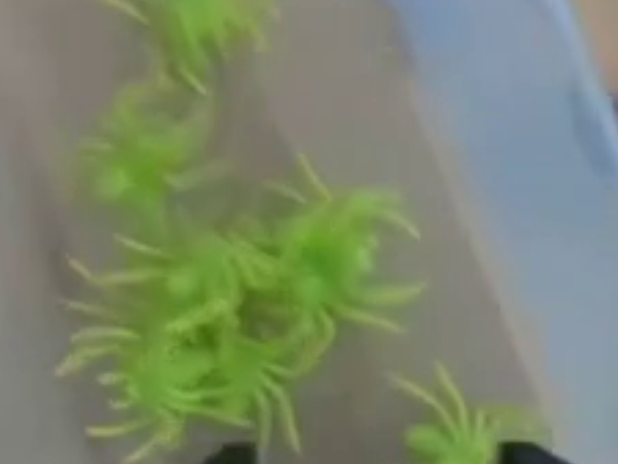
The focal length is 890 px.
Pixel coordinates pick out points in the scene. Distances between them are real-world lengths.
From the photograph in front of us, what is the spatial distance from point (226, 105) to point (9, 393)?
2.69 inches

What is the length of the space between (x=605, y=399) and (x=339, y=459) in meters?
0.051

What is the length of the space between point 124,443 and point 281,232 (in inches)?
1.96

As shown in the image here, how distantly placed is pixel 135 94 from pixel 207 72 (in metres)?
0.014

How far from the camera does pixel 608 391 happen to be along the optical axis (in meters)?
0.164

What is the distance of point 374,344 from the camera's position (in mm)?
166

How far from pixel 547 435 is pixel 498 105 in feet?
0.204

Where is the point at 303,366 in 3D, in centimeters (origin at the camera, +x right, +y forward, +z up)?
(-0.1, 16.5, -2.5)

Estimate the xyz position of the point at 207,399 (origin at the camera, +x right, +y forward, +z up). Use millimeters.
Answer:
(-19, 164, -31)

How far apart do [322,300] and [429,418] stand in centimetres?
3.0

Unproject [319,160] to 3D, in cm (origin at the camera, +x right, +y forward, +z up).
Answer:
(0.2, 16.9, 1.3)

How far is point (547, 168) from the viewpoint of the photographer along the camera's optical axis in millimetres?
168

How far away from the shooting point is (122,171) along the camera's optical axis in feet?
0.554

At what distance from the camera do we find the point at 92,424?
0.166m

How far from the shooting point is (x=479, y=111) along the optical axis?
169 mm

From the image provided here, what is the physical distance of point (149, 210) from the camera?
0.551ft

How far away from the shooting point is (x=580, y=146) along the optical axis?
168 mm

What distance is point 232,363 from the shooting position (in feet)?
0.536
